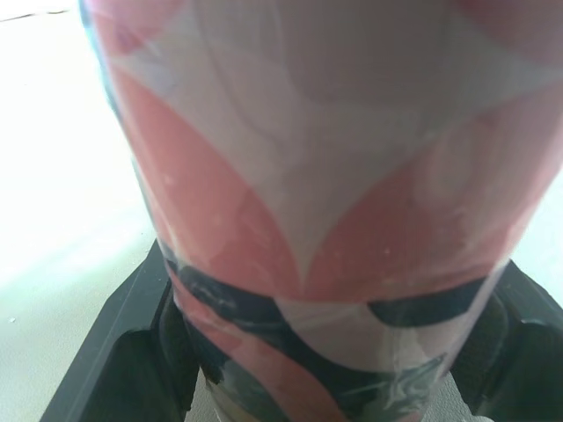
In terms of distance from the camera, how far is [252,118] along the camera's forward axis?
0.146 feet

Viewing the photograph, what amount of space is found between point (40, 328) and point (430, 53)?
0.12 meters

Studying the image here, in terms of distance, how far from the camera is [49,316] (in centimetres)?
9.9

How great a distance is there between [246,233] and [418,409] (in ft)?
0.17

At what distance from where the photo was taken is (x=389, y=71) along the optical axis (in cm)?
4.0

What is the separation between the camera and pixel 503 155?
0.05 meters

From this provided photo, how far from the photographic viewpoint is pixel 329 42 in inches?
1.51

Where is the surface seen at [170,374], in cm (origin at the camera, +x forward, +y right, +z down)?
(6.4, -2.1, 3.0)

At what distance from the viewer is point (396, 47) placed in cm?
3.8

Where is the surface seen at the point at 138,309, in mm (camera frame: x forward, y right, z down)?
(61, -25, 17)

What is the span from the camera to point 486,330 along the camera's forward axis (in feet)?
0.20

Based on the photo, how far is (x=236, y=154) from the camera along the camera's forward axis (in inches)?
1.84

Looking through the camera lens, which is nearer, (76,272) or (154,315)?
(154,315)

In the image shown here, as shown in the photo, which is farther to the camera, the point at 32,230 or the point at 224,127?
the point at 32,230

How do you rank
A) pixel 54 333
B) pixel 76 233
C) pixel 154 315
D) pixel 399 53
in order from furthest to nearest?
pixel 76 233, pixel 54 333, pixel 154 315, pixel 399 53
